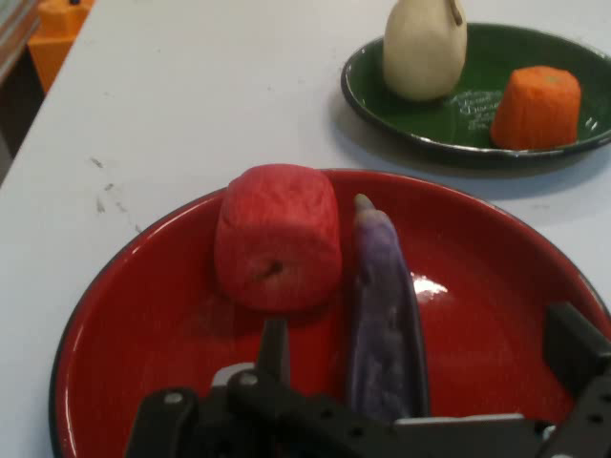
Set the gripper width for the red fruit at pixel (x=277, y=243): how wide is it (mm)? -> 59
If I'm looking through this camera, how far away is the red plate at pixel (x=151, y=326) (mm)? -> 288
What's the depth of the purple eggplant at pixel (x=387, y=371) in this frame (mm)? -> 236
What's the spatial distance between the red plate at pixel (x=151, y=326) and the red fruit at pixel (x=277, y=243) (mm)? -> 77
